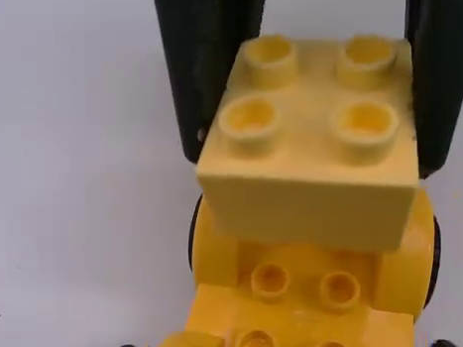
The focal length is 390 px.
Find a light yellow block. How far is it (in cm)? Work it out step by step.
Pixel: (308, 160)
Edges: (205, 144), (415, 144)
Size in pixels = 415 − 205 = 210 px
True size ≈ 3.1 cm
Depth = focal length × true size / size in pixels = 390 × 3.1 / 210 = 5.8 cm
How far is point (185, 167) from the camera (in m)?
0.142
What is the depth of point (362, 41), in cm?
6.5
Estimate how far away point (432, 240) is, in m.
0.084
